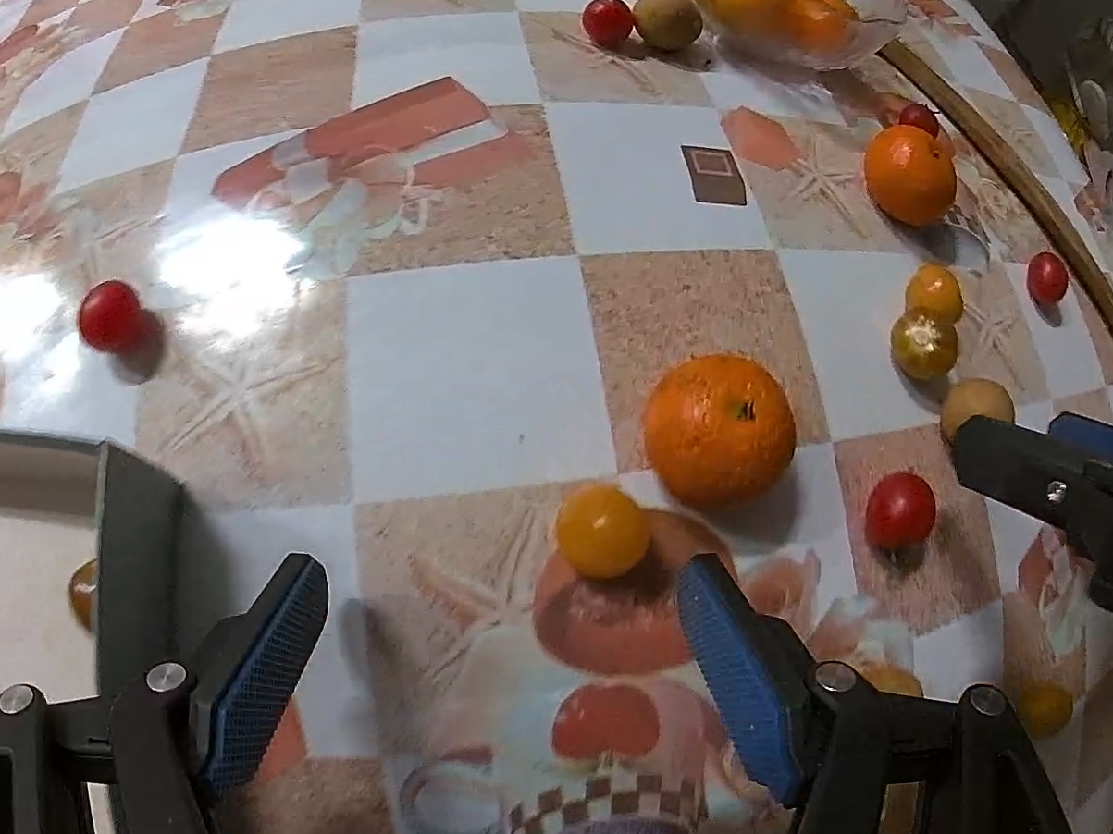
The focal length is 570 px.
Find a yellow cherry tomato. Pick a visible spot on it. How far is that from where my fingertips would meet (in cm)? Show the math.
Where the fingertips would meet: at (502, 557), depth ≈ 13.1 cm
Yellow cherry tomato: at (602, 530), depth ≈ 11.8 cm
Ahead = object depth − fingertip depth = 11.8 − 13.1 = -1.3 cm
Right of the fingertips ≈ 2.1 cm
Down from the fingertips ≈ -0.9 cm
Distance = √(ahead² + right² + down²) = √((-1.3)² + 2.1² + (-0.9)²) = 2.6 cm
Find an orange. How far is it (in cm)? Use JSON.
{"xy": [720, 427], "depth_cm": 11.4}
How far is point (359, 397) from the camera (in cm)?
14.3
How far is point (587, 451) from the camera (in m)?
0.141
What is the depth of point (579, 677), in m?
0.124
